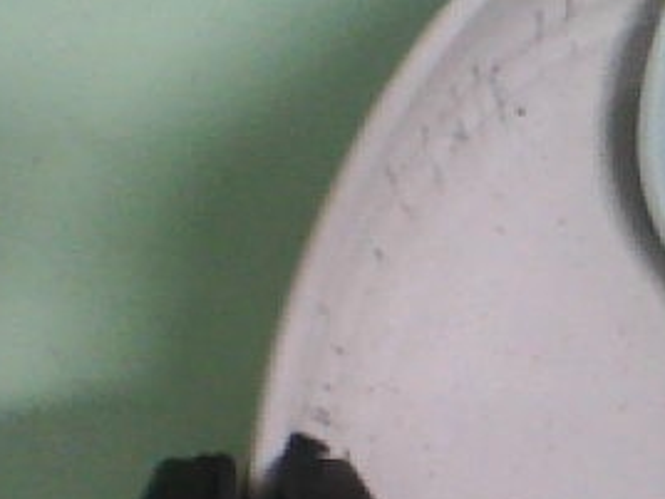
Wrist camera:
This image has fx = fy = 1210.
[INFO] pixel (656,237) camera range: 193mm
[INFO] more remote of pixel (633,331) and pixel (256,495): pixel (633,331)
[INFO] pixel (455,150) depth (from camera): 172mm
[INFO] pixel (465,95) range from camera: 171mm
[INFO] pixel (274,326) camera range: 180mm
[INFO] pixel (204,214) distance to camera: 180mm
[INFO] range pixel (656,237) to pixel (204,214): 70mm
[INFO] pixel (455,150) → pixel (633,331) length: 42mm
